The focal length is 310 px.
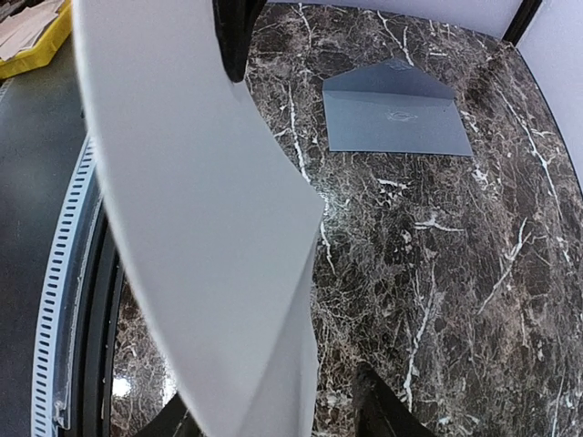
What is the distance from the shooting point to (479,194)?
0.37m

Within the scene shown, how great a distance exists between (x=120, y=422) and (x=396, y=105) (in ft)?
1.55

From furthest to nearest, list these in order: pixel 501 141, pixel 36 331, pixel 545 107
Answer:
pixel 545 107
pixel 501 141
pixel 36 331

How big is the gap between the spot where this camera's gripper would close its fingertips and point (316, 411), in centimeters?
23.7

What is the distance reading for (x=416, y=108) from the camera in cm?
42.0

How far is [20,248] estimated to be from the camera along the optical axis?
13.37 inches

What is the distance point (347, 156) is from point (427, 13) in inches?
17.79

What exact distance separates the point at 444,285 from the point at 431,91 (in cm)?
29.8

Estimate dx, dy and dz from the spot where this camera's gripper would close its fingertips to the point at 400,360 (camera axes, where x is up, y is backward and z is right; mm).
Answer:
(-101, -204, 126)

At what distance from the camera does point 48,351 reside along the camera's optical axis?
0.951ft

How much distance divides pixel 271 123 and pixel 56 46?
541 mm

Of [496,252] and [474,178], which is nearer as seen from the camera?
[496,252]

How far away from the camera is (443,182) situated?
14.81 inches

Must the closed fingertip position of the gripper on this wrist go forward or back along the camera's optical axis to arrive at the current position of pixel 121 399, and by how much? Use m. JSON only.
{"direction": "back", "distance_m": 0.021}

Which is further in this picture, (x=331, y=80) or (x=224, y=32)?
(x=331, y=80)

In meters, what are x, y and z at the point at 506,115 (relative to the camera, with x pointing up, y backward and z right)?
(0.181, -0.427, 0.388)

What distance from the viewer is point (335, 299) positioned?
0.32 metres

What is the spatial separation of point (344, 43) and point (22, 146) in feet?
1.96

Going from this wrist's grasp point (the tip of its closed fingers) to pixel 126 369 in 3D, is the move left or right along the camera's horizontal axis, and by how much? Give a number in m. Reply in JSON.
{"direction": "left", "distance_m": 0.175}

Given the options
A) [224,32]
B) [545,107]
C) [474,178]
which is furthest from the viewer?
[545,107]

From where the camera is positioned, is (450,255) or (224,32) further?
(450,255)

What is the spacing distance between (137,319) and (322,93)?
38.9 cm

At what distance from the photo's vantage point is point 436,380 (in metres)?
0.08

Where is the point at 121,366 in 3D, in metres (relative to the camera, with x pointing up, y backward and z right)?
(-0.165, -0.292, -0.181)

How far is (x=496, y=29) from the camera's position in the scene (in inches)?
21.17

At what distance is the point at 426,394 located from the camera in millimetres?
84

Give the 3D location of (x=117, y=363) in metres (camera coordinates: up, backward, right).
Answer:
(-0.163, -0.294, -0.186)
